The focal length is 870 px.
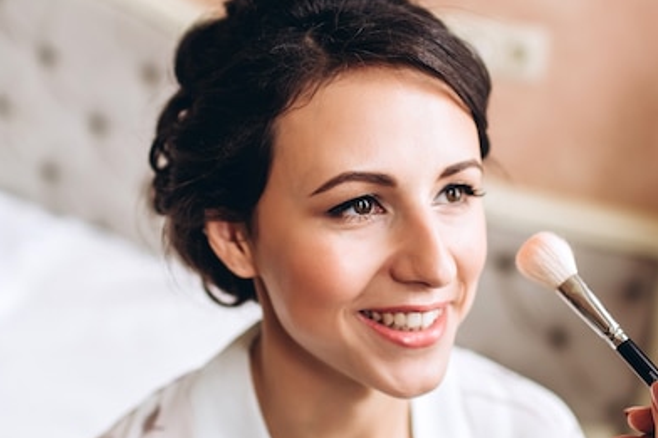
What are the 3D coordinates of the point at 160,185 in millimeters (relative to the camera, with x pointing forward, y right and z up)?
(875, -168, 33)

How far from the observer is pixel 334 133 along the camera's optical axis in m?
0.70

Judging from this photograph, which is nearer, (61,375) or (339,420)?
(339,420)

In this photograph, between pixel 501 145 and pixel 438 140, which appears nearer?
pixel 438 140

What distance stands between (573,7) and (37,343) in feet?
3.83

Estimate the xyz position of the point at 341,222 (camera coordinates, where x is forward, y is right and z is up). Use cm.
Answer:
(71, 1, 0)

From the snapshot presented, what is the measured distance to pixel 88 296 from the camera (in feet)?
5.77

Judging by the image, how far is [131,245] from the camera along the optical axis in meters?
2.00

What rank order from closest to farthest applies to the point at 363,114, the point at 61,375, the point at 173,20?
the point at 363,114, the point at 61,375, the point at 173,20

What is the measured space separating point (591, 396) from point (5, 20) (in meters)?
1.52

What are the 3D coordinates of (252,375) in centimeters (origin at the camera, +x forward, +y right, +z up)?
(85, -7, -15)

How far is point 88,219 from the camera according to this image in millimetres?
2066

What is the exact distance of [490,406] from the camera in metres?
0.91

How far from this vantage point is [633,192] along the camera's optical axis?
1629 mm

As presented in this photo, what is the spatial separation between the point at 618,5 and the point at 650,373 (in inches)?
44.0

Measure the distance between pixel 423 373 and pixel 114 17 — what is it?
4.75 ft

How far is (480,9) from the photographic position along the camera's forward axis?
1657 mm

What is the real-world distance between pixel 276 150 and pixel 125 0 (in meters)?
1.30

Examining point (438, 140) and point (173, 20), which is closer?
point (438, 140)

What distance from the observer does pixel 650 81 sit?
1.56 m

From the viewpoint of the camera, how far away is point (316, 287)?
70 centimetres

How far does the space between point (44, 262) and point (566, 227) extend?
3.54 feet

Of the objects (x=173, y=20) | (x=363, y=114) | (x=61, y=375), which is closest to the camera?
(x=363, y=114)
